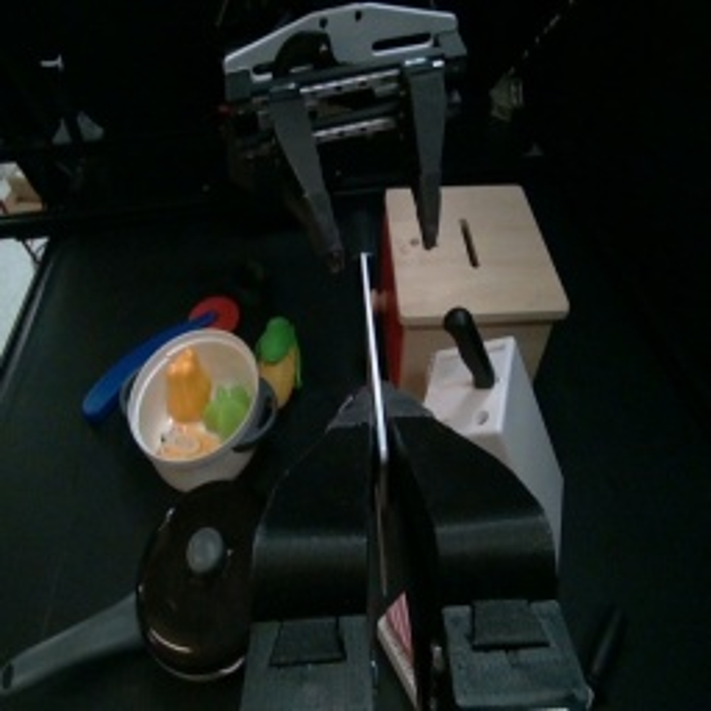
Which of these two is further from the camera: pixel [504, 648], pixel [609, 606]?
=> Pixel [609, 606]
Can the camera see the wooden box right now?
=> Yes
Compute the norm of the vector from pixel [262, 481] to pixel [18, 581].
=> Around 0.230 meters
